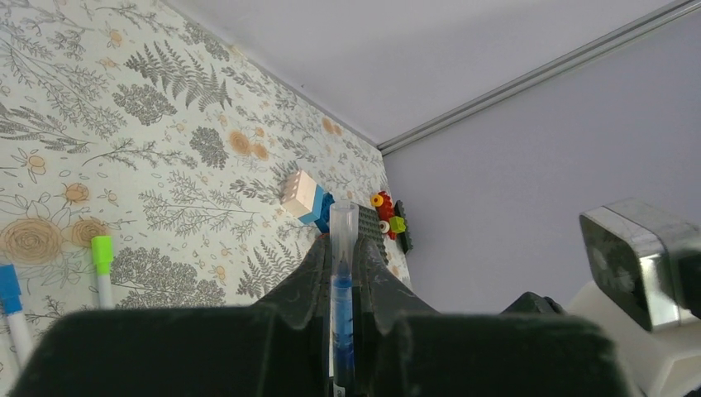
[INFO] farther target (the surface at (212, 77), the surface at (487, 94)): surface at (487, 94)
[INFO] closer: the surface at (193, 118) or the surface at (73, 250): surface at (73, 250)
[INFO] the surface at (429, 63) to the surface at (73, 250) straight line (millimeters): 693
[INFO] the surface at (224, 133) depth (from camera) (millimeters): 511
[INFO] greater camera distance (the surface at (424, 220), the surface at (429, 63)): surface at (424, 220)
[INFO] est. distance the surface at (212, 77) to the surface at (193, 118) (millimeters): 96
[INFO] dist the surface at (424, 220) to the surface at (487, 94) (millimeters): 356
